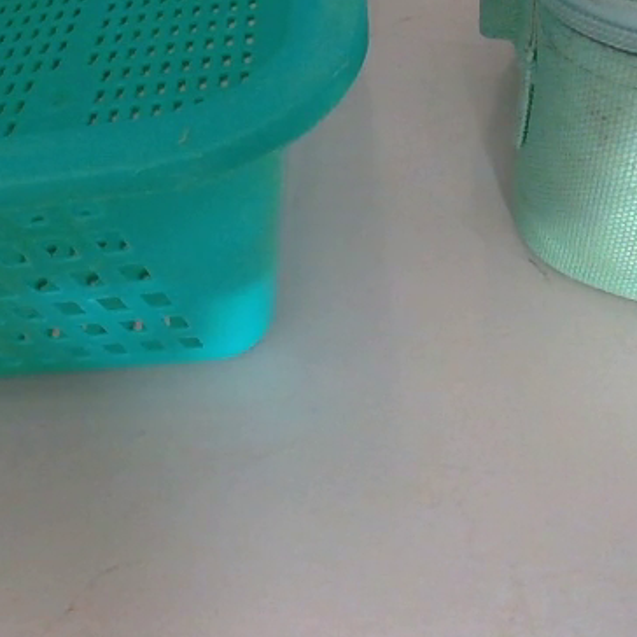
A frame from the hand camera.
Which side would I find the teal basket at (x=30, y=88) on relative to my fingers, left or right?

left

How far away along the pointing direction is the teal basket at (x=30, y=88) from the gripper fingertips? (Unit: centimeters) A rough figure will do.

24

